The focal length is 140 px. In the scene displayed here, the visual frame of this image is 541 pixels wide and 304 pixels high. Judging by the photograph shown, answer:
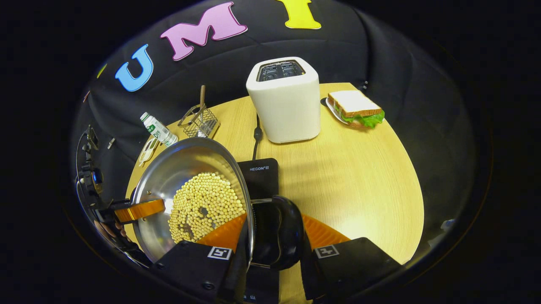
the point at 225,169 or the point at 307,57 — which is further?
the point at 307,57

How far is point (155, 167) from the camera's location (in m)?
0.20

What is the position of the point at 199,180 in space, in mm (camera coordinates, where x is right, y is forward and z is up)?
(-135, 226, -52)

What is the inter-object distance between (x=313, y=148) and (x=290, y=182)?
96 millimetres

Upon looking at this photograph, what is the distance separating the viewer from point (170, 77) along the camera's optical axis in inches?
18.35

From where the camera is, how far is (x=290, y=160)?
0.920 ft

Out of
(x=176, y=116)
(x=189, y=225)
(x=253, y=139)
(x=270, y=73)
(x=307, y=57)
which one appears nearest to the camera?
(x=189, y=225)

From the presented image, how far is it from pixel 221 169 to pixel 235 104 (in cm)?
38.4

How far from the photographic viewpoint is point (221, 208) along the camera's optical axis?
0.599 ft

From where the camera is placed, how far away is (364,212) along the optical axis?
0.17 meters

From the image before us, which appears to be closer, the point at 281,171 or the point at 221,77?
the point at 281,171

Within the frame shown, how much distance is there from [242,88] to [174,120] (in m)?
0.52

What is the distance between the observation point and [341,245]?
2.36 inches

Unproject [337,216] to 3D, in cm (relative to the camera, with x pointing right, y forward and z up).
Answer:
(11.2, 18.9, -11.7)

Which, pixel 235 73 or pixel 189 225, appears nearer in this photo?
pixel 189 225

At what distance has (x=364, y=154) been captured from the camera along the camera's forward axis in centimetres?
23.4

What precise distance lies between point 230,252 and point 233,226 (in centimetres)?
4.6

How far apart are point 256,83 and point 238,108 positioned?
30.2 cm

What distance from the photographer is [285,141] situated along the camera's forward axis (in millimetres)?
293

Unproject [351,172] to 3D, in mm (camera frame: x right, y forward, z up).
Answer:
(152, 225, -38)

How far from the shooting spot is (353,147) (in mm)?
251

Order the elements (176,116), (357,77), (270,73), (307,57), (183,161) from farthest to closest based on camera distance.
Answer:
(176,116) > (357,77) > (307,57) > (270,73) > (183,161)

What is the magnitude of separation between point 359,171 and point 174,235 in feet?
1.27
